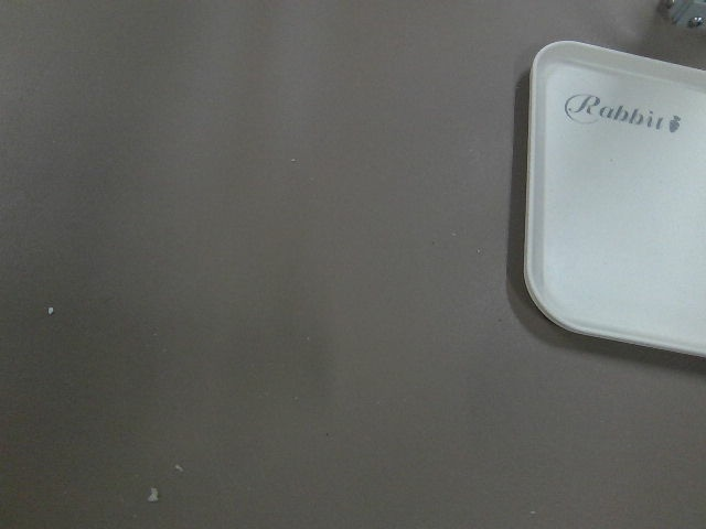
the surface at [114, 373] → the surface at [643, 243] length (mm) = 318
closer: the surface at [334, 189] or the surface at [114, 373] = surface at [114, 373]
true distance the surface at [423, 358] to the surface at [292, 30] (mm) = 243
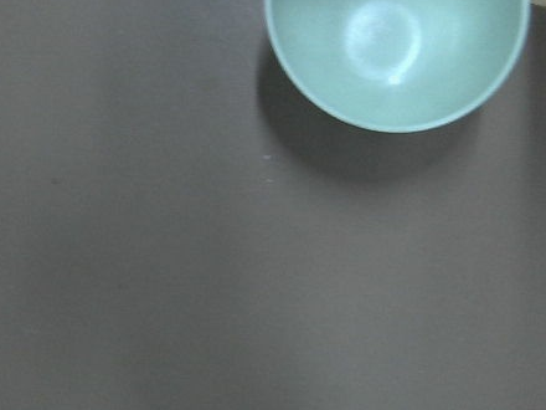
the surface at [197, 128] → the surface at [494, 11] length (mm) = 178
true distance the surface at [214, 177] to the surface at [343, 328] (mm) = 120
